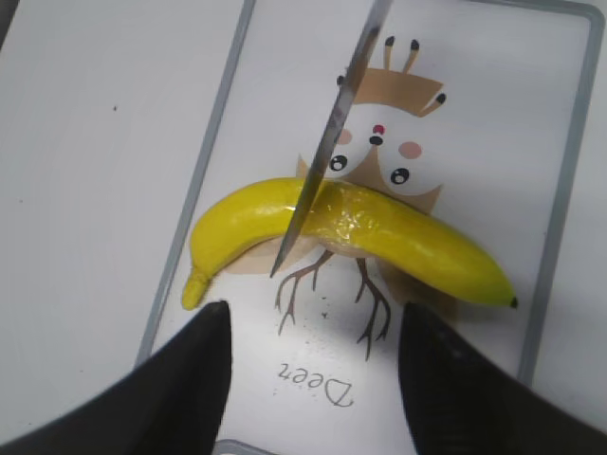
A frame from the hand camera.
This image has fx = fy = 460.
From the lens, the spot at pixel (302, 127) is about 28.2cm away.
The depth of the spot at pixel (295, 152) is 28.1cm.
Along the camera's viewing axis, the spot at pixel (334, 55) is 28.4cm out.
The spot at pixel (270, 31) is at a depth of 29.1cm.
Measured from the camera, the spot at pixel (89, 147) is 31.4cm away.
